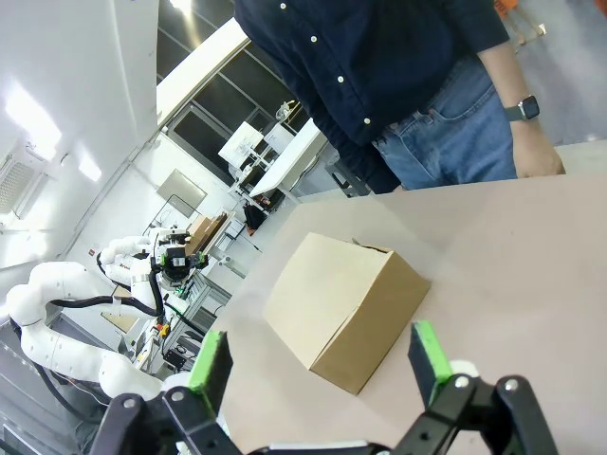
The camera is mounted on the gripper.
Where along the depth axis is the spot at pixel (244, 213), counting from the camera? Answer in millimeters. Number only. 5739
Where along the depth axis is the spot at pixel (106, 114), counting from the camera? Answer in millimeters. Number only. 3283
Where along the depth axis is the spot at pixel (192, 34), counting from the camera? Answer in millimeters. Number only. 5589
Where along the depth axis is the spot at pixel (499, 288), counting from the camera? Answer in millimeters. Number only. 347
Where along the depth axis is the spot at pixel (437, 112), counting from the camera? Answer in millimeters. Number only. 558
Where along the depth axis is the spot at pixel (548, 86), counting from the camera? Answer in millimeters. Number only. 1613
